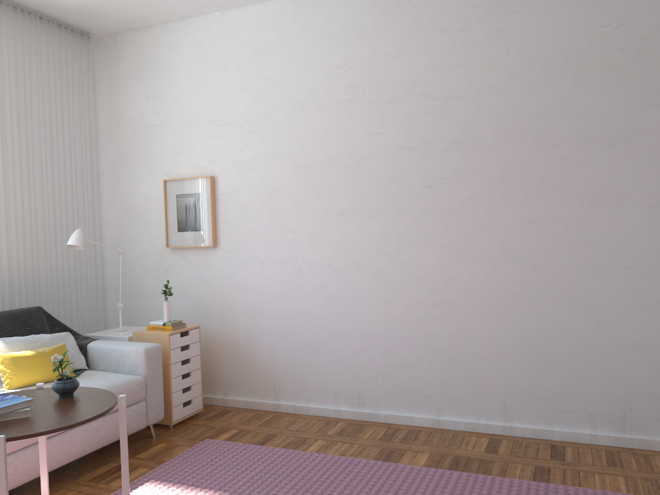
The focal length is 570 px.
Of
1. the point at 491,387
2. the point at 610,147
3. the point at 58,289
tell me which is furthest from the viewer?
the point at 58,289

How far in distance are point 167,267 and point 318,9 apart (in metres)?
2.20

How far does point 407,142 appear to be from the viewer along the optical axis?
3669mm

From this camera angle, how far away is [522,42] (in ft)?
11.1

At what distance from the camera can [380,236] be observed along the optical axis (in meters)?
3.77

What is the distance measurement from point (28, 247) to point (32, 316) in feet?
1.84

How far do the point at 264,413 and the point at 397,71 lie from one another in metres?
2.51

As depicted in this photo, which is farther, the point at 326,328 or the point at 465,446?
the point at 326,328

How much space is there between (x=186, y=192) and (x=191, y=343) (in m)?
1.14

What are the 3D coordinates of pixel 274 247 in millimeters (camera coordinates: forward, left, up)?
(4078, 398, 74)

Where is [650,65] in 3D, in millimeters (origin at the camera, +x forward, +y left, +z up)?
(3123, -1752, 1050)

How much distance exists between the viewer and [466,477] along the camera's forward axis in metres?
2.89

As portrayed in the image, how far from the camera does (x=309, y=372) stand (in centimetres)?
402

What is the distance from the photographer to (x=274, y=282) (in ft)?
13.4

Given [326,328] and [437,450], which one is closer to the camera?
[437,450]

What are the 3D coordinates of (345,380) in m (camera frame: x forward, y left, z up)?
(3.91, -0.11, -0.84)

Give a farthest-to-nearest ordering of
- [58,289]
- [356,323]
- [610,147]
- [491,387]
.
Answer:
[58,289], [356,323], [491,387], [610,147]

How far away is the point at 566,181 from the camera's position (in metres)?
3.32

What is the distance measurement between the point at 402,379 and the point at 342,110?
183 centimetres

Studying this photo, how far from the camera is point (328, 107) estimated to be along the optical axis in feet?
12.7

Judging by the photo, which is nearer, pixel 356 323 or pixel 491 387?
pixel 491 387

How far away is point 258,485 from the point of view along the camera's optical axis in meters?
2.86

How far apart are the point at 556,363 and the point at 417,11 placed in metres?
2.33
